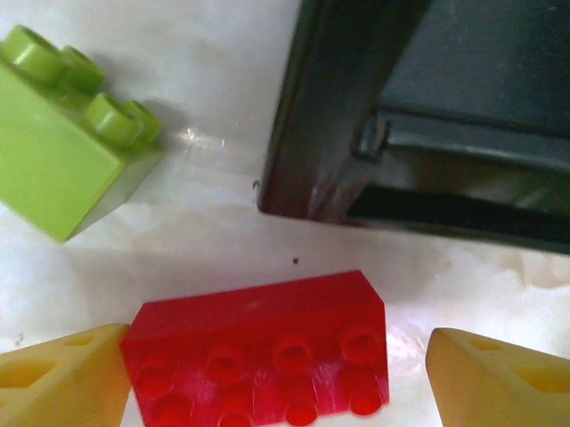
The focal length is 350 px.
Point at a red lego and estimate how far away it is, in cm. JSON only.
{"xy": [291, 351], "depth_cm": 8.5}
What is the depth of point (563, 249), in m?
0.067
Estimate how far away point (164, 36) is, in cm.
8.2
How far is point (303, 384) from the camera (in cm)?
8.7
